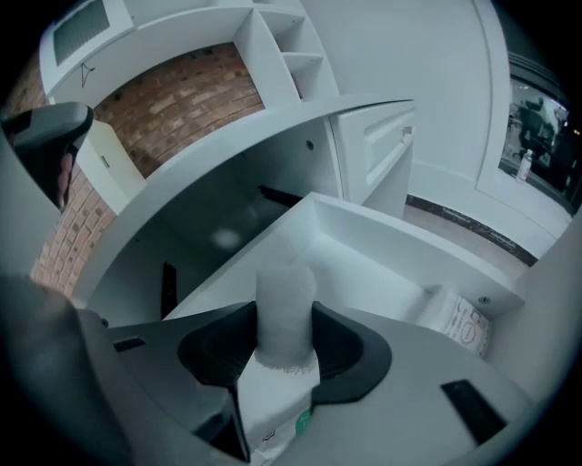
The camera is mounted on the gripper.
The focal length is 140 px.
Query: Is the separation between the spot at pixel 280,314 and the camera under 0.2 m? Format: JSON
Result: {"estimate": true}
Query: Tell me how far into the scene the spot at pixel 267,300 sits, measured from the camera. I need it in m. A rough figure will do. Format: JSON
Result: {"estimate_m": 0.09}
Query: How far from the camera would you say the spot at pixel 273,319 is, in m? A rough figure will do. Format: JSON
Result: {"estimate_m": 0.09}
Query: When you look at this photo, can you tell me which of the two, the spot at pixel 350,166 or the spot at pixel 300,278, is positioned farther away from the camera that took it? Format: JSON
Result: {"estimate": "spot at pixel 350,166"}
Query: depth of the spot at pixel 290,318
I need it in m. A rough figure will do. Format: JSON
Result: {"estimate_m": 0.09}
